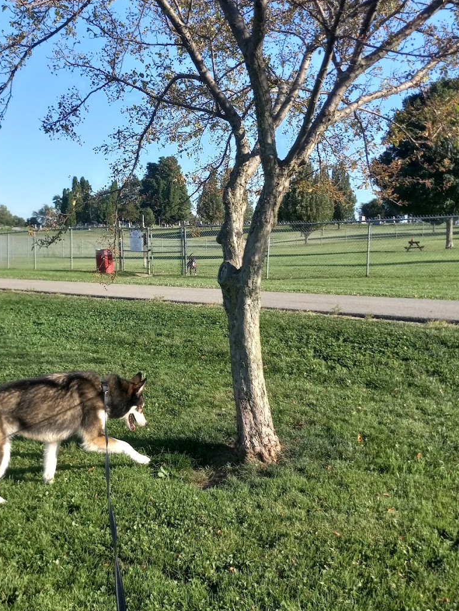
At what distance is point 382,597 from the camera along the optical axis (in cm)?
342

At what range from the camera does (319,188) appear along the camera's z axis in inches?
276

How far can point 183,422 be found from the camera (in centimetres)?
683

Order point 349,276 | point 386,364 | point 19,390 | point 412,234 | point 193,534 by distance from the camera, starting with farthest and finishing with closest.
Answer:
point 412,234 > point 349,276 > point 386,364 > point 19,390 > point 193,534

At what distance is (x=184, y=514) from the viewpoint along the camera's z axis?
4552mm

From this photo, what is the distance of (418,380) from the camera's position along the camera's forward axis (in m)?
7.93

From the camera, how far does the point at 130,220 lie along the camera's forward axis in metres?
6.73

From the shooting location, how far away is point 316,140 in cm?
546

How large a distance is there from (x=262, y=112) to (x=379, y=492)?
12.3 ft

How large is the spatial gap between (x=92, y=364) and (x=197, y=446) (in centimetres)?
396

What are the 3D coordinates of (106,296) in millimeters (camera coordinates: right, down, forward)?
(-3486, -260, 15431)

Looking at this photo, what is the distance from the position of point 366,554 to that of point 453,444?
2448mm

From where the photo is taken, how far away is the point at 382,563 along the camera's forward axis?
12.4 feet

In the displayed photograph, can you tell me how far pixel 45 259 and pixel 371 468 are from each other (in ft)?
118

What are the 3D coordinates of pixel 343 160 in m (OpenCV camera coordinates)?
(1.41, -1.79, 6.87)

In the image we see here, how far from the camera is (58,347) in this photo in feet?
35.1

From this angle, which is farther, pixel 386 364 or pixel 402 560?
pixel 386 364

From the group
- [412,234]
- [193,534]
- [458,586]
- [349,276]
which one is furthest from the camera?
[412,234]

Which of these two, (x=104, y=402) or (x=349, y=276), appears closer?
(x=104, y=402)

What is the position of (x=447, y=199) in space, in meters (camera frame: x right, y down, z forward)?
(14.57, -7.05, 37.25)

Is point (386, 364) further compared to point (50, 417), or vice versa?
point (386, 364)

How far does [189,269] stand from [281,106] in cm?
1821

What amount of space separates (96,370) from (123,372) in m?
0.46
